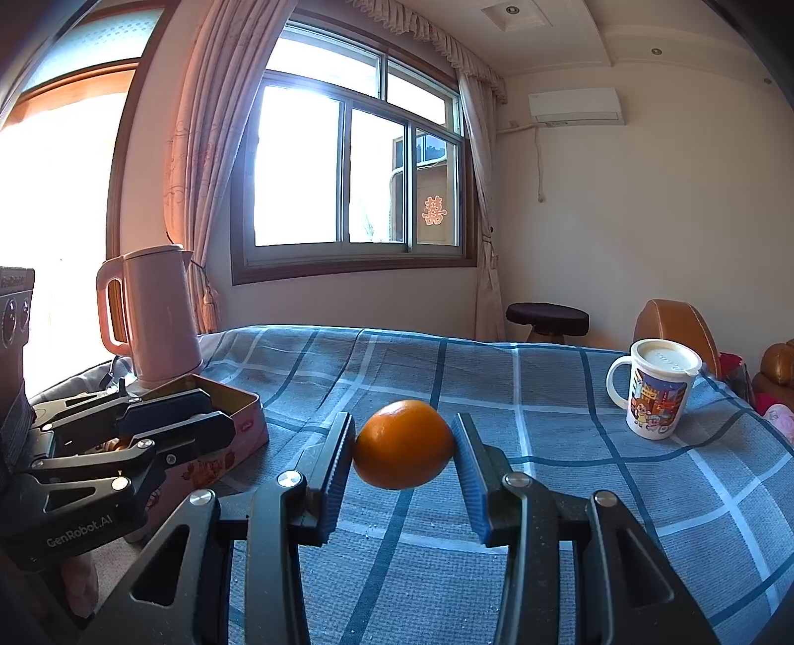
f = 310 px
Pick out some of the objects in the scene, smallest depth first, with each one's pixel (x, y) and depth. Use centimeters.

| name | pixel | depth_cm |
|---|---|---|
| pink electric kettle | [163, 346] | 38.3 |
| pink curtain | [478, 99] | 177.0 |
| dark round stool | [550, 322] | 178.2 |

